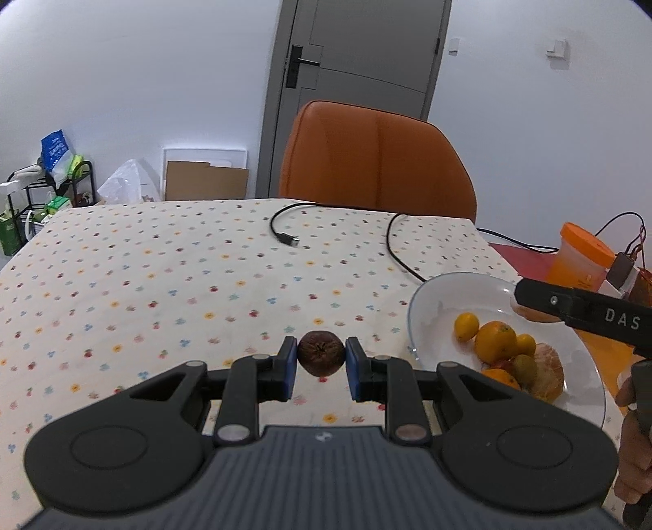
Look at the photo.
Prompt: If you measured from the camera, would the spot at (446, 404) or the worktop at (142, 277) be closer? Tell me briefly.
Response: The spot at (446, 404).

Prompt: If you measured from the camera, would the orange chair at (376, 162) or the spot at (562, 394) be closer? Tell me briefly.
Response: The spot at (562, 394).

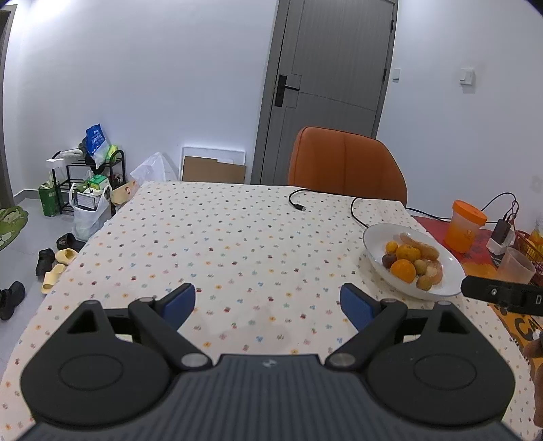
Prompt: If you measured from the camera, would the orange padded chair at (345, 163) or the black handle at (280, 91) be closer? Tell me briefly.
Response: The orange padded chair.

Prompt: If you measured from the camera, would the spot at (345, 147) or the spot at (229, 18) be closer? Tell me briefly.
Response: The spot at (345, 147).

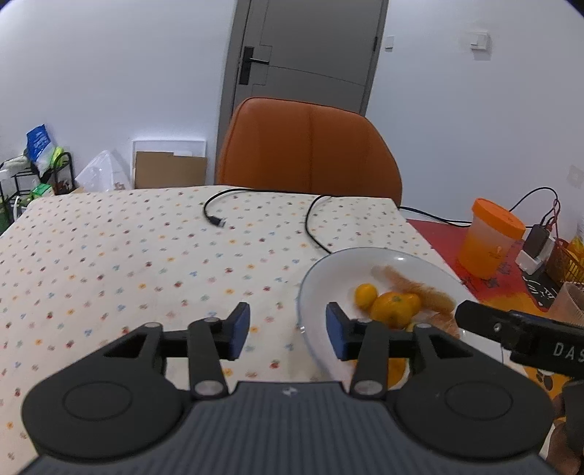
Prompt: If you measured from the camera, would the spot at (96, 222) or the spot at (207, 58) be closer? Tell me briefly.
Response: The spot at (96, 222).

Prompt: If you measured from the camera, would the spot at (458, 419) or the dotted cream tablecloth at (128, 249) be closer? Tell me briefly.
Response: The spot at (458, 419).

